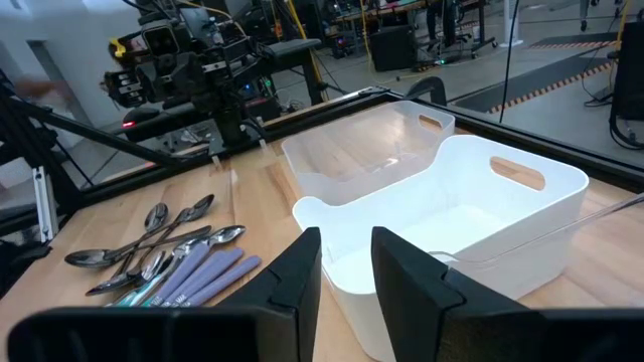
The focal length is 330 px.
What's the camera-distance offset of point (121, 272) beyond point (317, 182)? A rough figure will do.
0.06m
I'd like the distance from the camera to point (364, 296). A rough figure will do.
0.19m
Under 0.2m from the camera, point (429, 113)?
no
